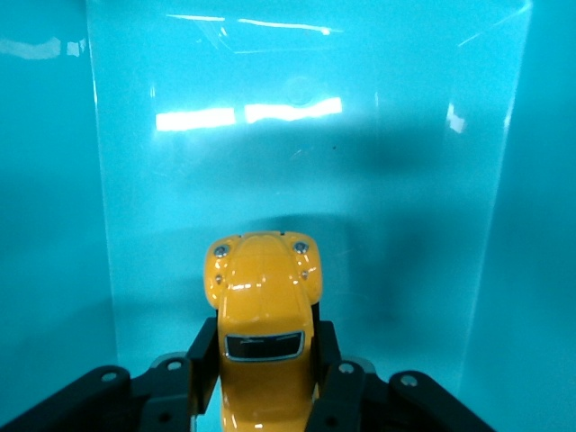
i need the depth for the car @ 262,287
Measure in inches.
5.3
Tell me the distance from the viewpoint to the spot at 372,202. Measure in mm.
194
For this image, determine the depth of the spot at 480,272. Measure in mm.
198
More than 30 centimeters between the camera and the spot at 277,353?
No.
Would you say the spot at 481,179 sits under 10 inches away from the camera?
Yes.
